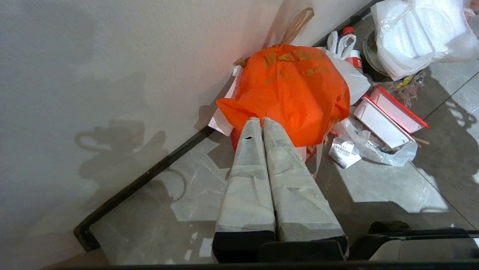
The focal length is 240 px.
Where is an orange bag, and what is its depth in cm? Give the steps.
Pixel: (293, 91)
Endpoints: (248, 60), (325, 135)
Apparent size = √((325 − 248)² + (135 − 60)²) = 107 px
Actual size ≈ 19.5 cm
Distance from the camera = focal length × actual size / apparent size = 240 × 19.5 / 107 = 43.7 cm
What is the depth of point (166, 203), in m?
0.669
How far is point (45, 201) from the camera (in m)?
0.436
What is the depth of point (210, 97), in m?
0.544
